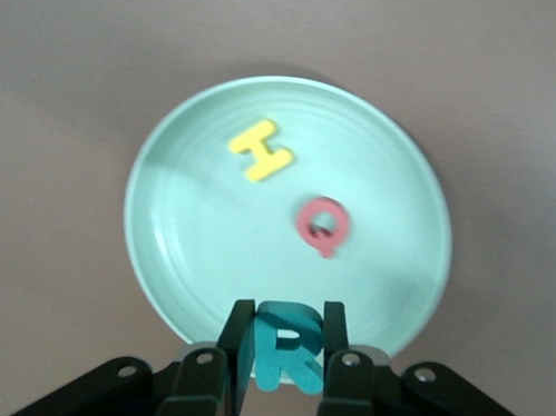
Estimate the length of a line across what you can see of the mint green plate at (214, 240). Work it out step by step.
Physical size ≈ 19.7 cm
Edges: (125, 202), (448, 222)
Size in the image = √((448 − 125)² + (222 − 202)²) = 324 px
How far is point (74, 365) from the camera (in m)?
0.345
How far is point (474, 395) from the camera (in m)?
0.102
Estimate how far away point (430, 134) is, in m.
0.259
